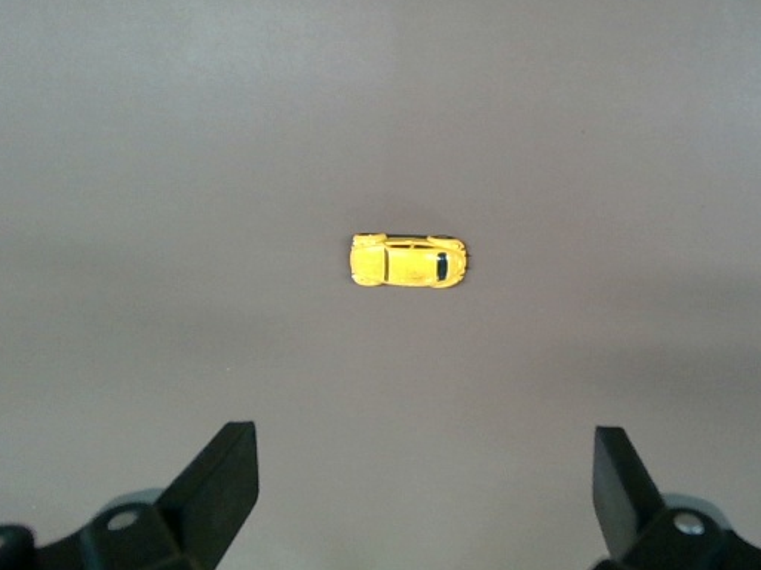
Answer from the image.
- How far laterally do the gripper fingers have to travel to be aligned with the yellow beetle car at [399, 260]? Report lengths in millimeters.
= left by 47
- How far past the fingertips, in the pointing direction, is the yellow beetle car at [399, 260]? Report lengths in millimeters. Number only.
= 352
